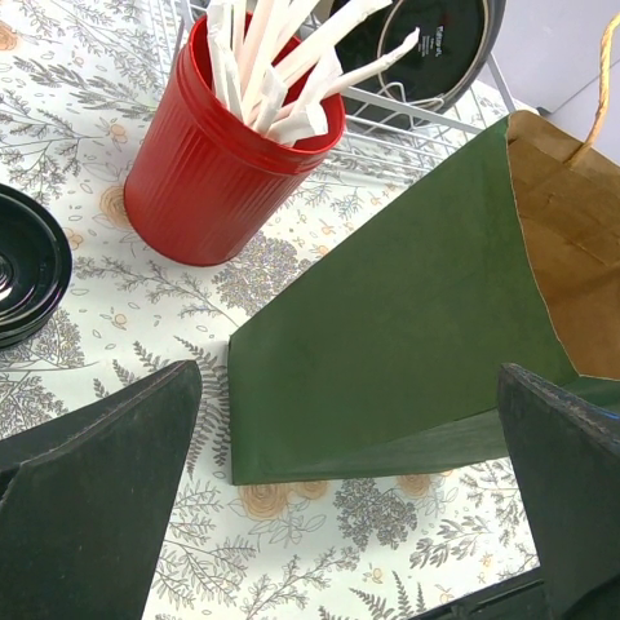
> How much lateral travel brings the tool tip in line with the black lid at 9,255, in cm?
19.6 centimetres to the left
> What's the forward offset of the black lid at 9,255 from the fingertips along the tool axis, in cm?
12.8 centimetres
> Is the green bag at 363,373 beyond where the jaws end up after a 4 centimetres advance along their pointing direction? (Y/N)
Y
